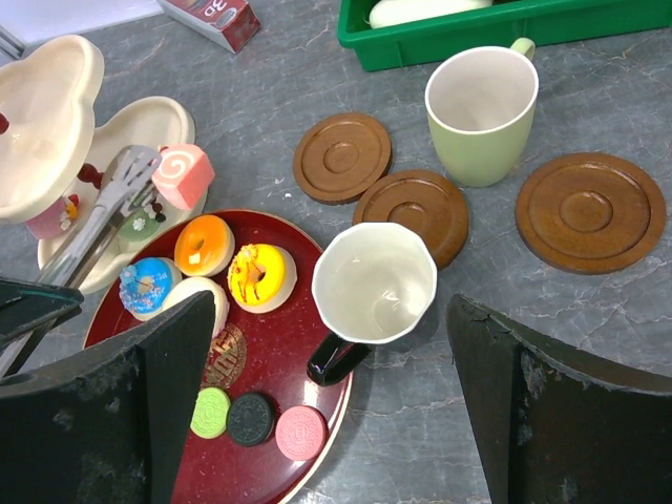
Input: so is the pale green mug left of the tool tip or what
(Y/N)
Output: N.
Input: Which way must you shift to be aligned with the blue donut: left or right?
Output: Pretty sure it's left.
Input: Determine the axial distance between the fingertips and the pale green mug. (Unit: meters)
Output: The pale green mug: 0.249 metres.
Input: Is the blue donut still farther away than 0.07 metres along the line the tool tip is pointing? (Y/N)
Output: Y.
